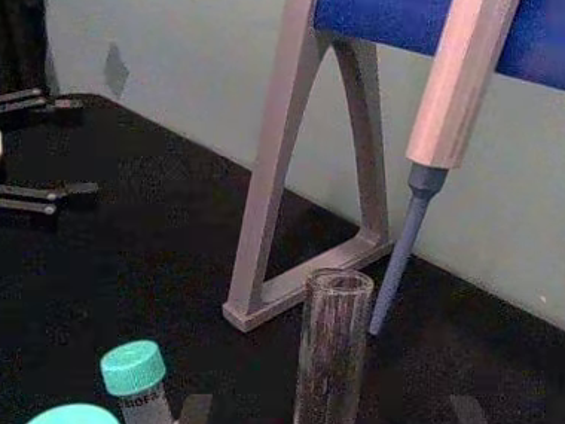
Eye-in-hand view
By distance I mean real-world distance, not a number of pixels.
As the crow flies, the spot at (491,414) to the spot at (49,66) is 0.87 m.
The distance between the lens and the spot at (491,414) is 0.35 m.
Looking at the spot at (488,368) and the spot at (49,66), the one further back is the spot at (49,66).
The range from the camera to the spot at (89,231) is 0.53 m.
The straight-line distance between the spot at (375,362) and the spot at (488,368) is 0.08 m.
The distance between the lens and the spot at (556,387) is 0.36 m.
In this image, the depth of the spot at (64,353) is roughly 0.40 m.
